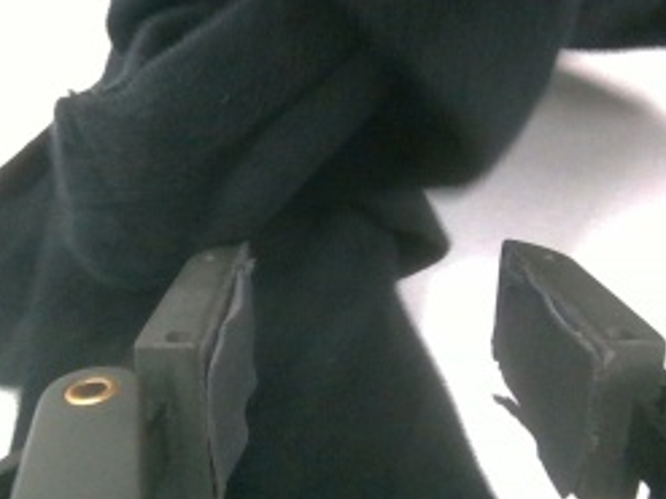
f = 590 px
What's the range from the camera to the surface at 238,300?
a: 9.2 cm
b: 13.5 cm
a

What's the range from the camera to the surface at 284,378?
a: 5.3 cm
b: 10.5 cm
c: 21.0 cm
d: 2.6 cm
b

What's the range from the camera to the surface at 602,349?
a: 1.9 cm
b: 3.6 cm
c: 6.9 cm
c

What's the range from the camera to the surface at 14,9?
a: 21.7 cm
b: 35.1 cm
a

